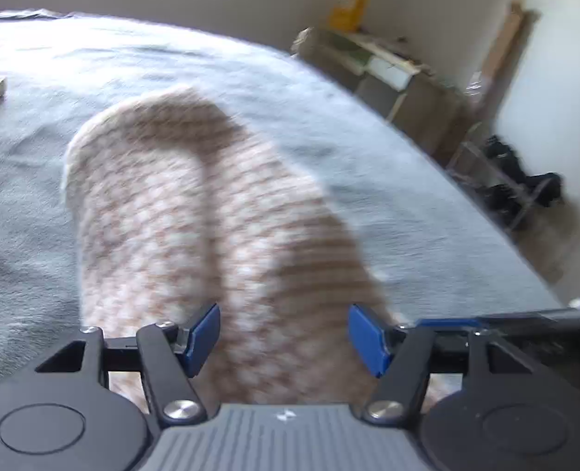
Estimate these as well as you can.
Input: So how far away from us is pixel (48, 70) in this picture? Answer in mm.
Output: 456 mm.
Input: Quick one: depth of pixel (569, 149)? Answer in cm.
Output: About 118.2 cm.
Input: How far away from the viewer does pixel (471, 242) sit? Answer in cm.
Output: Maybe 54.9 cm.
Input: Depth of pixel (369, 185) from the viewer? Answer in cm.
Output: Maybe 54.1 cm.
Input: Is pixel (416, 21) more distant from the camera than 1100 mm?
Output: yes
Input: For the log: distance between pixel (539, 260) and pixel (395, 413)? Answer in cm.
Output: I'd say 174.2 cm.
